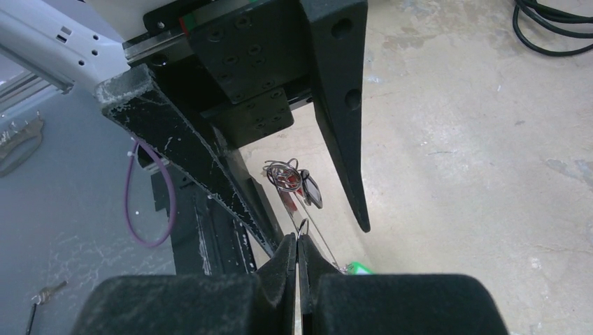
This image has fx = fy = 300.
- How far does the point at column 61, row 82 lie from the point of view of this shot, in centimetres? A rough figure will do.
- around 63 centimetres
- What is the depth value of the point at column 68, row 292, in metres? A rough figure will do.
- around 0.46 metres
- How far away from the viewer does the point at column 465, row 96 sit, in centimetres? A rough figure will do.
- around 39 centimetres
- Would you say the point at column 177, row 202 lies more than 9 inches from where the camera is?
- yes
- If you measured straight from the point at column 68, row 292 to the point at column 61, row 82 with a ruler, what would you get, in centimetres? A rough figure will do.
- around 43 centimetres
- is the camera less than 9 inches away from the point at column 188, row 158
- yes
